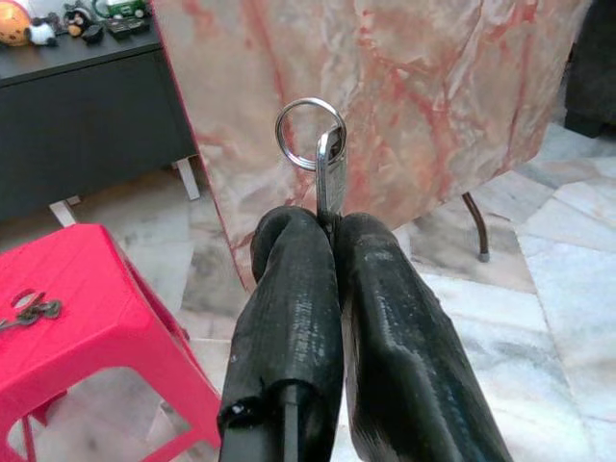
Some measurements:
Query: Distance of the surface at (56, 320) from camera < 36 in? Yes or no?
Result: yes
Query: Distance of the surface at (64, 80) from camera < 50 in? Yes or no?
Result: yes
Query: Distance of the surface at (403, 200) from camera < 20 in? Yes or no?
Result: no
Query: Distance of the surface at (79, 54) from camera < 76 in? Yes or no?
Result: yes
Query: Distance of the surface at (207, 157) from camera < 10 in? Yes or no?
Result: no
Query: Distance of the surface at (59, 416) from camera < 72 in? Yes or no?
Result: yes
